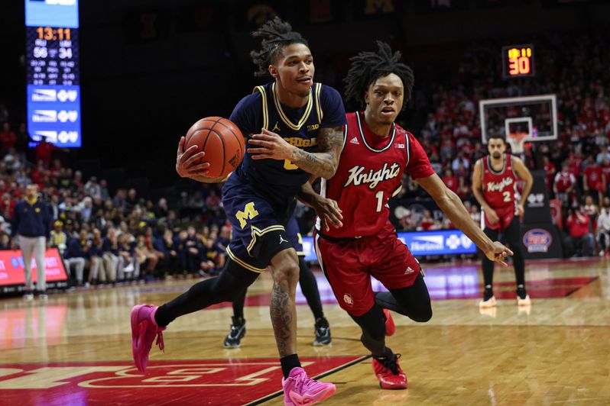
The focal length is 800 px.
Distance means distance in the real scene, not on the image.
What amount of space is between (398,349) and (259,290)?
26.3 feet

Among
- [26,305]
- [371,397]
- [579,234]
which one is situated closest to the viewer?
[371,397]

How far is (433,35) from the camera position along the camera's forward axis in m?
28.6

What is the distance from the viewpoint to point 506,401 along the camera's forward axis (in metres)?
3.90

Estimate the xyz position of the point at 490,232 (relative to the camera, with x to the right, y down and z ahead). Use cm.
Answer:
(205, 33, 883)

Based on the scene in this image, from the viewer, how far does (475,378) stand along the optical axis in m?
4.55

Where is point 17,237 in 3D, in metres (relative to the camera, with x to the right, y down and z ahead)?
(-5.26, 0.64, 14.58)

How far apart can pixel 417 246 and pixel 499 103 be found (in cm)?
392

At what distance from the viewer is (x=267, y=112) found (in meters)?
4.49

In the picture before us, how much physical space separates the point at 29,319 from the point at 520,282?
5.97 metres

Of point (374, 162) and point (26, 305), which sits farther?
point (26, 305)

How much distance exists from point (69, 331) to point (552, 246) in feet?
42.9

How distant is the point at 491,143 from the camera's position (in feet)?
29.2

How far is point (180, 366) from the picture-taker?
18.2 ft

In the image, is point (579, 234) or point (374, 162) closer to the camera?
point (374, 162)

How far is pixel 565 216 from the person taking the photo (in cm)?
2030

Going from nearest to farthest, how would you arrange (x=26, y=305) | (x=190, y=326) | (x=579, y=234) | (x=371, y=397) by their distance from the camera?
(x=371, y=397)
(x=190, y=326)
(x=26, y=305)
(x=579, y=234)

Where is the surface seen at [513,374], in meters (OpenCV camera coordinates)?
(1.21, 0.99, 4.62)

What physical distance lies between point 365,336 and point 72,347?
326cm

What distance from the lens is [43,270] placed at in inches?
554

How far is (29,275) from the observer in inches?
552

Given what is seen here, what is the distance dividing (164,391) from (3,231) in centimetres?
1192

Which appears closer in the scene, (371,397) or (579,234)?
(371,397)
